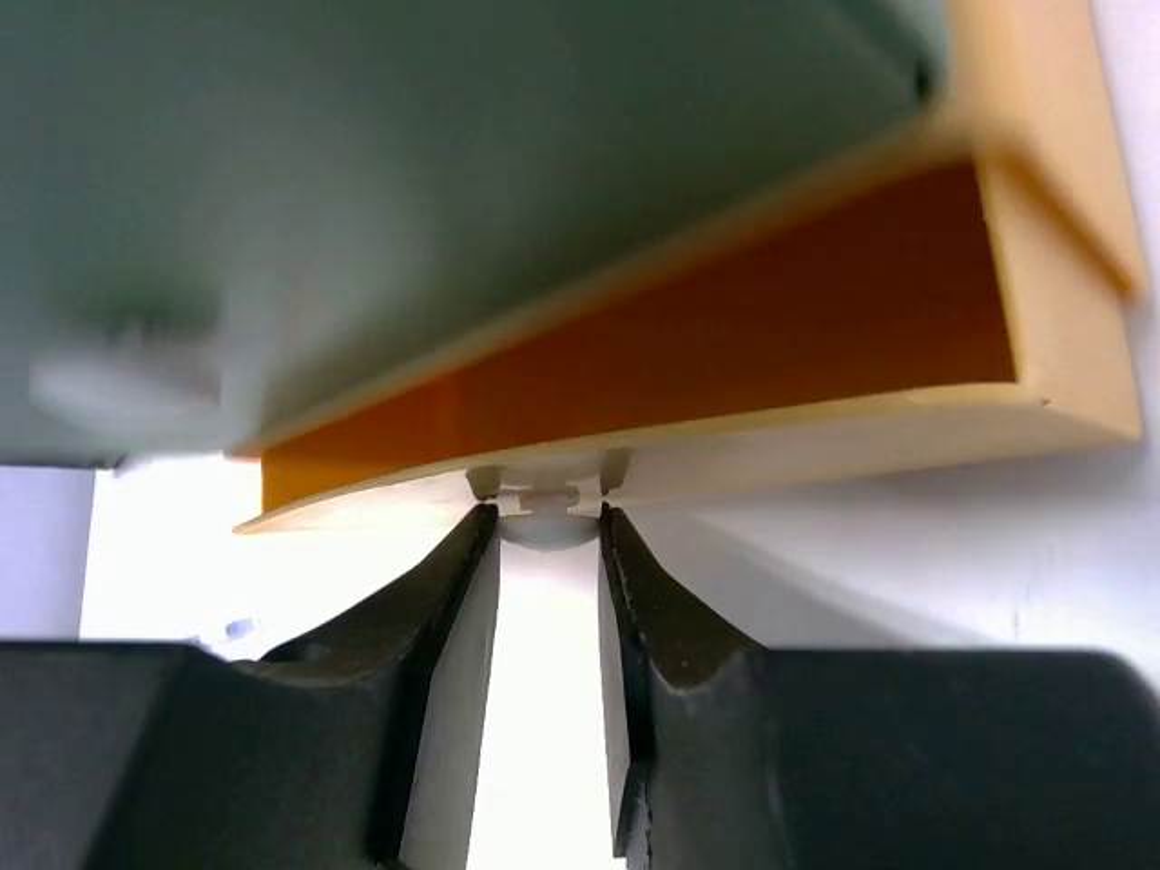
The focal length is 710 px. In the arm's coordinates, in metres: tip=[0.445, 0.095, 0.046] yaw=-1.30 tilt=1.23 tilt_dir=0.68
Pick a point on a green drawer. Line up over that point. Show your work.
Green drawer: at (454, 164)
Where the gripper would land: (550, 524)
Offset right in the picture ≈ 0.070 m, after correcting for the viewing angle (in raw pixels, the point is left of the landing spot)
Offset up in the picture ≈ 0.023 m
Picture right, in the arm's axes = (cos(yaw), sin(yaw)) = (cos(-1.30), sin(-1.30)) = (0.267, -0.964)
Picture up, in the arm's axes = (-sin(yaw), cos(yaw)) = (0.964, 0.267)
Move = offset right * picture right + offset up * picture up = 0.070 * (0.267, -0.964) + 0.023 * (0.964, 0.267) = (0.041, -0.061) m
Target = tip + move = (0.445, 0.095) + (0.041, -0.061) = (0.486, 0.034) m
Length of the move = sqrt(0.041^2 + (-0.061)^2) = 0.073 m
Lined up already (within 0.02 m)? 0.073 >= 0.02, so no
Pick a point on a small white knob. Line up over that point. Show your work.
Small white knob: at (544, 506)
Where the gripper would land: (550, 524)
Offset right in the picture ≈ 0.004 m
Offset up in the picture ≈ 0.003 m
Picture right, in the arm's axes = (cos(yaw), sin(yaw)) = (cos(-1.30), sin(-1.30)) = (0.267, -0.964)
Picture up, in the arm's axes = (-sin(yaw), cos(yaw)) = (0.964, 0.267)
Move = offset right * picture right + offset up * picture up = 0.004 * (0.267, -0.964) + 0.003 * (0.964, 0.267) = (0.004, -0.003) m
Target = tip + move = (0.445, 0.095) + (0.004, -0.003) = (0.449, 0.092) m
Length of the move = sqrt(0.004^2 + (-0.003)^2) = 0.005 m
Lined up already (within 0.02 m)? 0.005 < 0.02, so yes
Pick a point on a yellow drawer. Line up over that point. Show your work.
Yellow drawer: at (760, 444)
Where the gripper would land: (550, 524)
Offset right in the picture ≈ 0.064 m
Offset up in the picture ≈ 0.008 m
Picture right, in the arm's axes = (cos(yaw), sin(yaw)) = (cos(-1.30), sin(-1.30)) = (0.267, -0.964)
Picture up, in the arm's axes = (-sin(yaw), cos(yaw)) = (0.964, 0.267)
Move = offset right * picture right + offset up * picture up = 0.064 * (0.267, -0.964) + 0.008 * (0.964, 0.267) = (0.025, -0.060) m
Target = tip + move = (0.445, 0.095) + (0.025, -0.060) = (0.470, 0.035) m
Length of the move = sqrt(0.025^2 + (-0.060)^2) = 0.065 m
Lined up already (within 0.02 m)? 0.065 >= 0.02, so no
